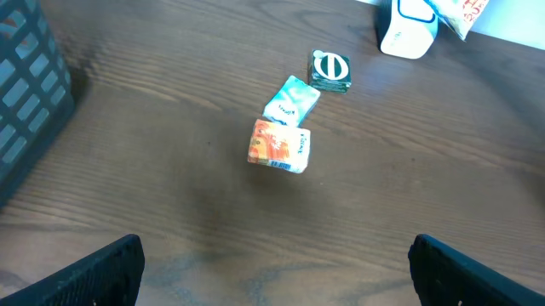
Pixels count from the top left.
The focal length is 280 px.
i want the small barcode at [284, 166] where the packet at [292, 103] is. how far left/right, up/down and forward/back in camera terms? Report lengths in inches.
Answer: 0.5 in right, 3.3 in up and 1.2 in forward
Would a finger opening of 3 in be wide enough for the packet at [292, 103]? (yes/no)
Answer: yes
